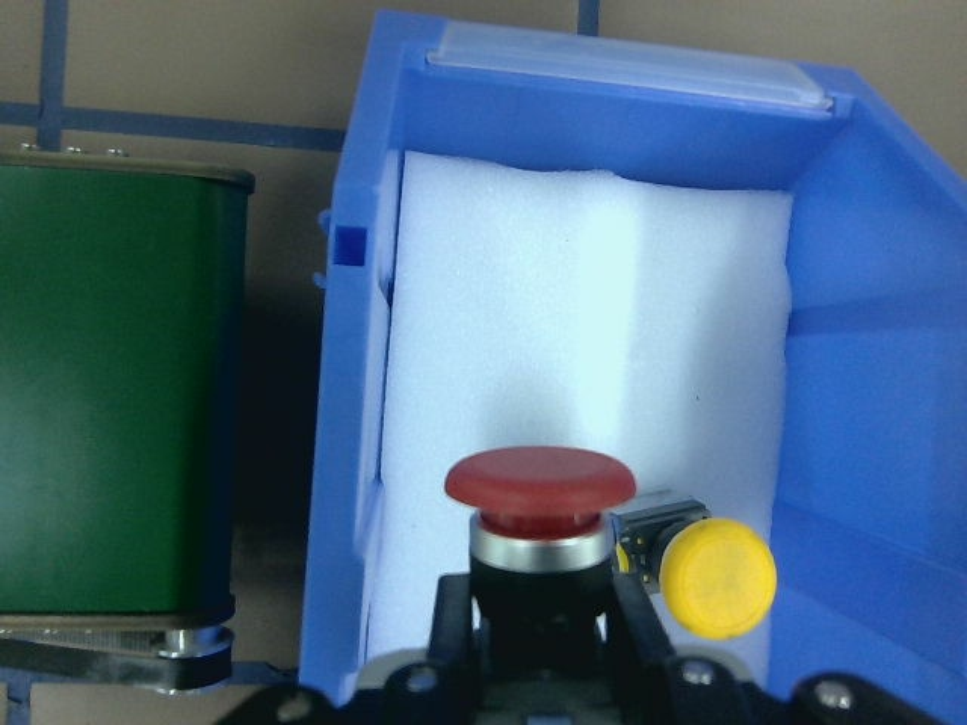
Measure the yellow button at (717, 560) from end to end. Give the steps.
Actual size ≈ 3.7 cm
Opposite edges: (717, 518), (717, 638)
Size in the image = 638 − 518 = 120 px
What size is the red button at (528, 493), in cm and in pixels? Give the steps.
Actual size ≈ 4.0 cm
Opposite edges: (447, 493), (633, 493)
Size in the image = 633 − 447 = 186 px
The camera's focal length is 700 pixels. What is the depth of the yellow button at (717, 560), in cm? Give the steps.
Distance from the camera = focal length × actual size ÷ size in the image = 700 × 3.7 ÷ 120 = 21.6 cm
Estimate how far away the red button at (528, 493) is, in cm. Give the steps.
Distance from the camera = focal length × actual size ÷ size in the image = 700 × 4.0 ÷ 186 = 15.1 cm
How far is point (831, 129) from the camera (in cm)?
27.6
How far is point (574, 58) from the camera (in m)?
0.261
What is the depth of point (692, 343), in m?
0.301
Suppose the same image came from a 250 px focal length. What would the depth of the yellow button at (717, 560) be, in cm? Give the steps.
Distance from the camera = focal length × actual size ÷ size in the image = 250 × 3.7 ÷ 120 = 7.7 cm
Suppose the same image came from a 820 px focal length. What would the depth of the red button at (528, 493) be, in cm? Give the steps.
Distance from the camera = focal length × actual size ÷ size in the image = 820 × 4.0 ÷ 186 = 17.6 cm
